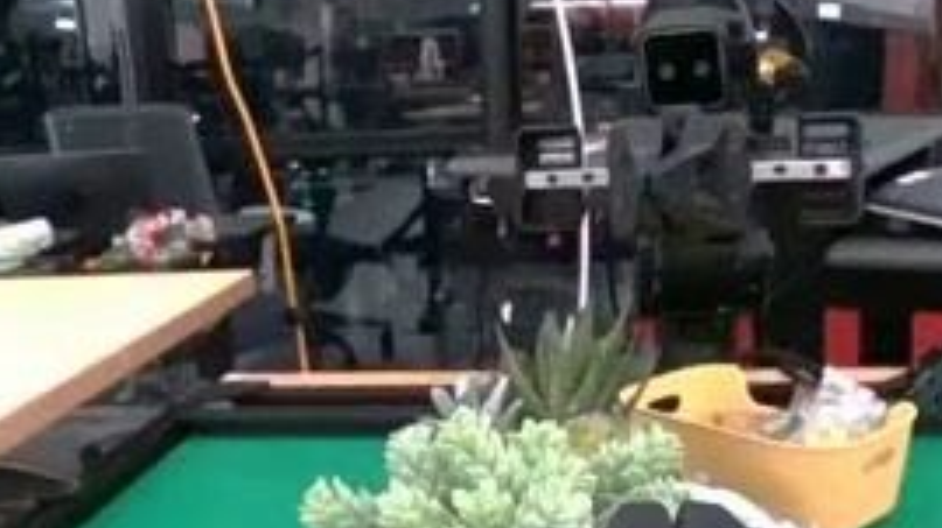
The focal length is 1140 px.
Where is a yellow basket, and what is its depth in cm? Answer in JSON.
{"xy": [828, 487], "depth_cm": 56.3}
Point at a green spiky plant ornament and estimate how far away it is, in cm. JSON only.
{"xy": [516, 470], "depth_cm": 32.8}
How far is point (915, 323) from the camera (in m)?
1.05
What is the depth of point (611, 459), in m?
0.35
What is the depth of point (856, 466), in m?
0.57
